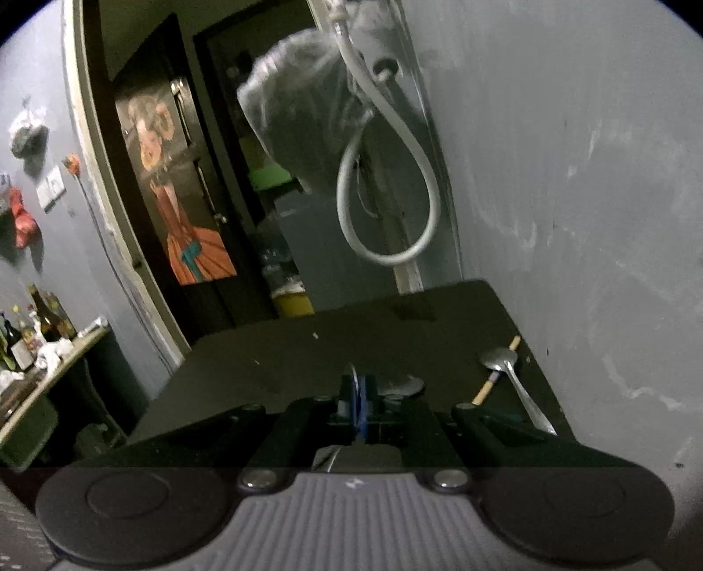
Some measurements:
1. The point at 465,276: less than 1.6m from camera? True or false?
True
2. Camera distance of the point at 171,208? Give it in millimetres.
1622mm
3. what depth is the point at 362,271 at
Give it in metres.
1.15m
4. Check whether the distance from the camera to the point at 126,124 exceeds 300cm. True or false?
False
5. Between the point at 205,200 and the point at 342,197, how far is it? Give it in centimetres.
127cm
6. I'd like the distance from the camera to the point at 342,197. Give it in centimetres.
53cm
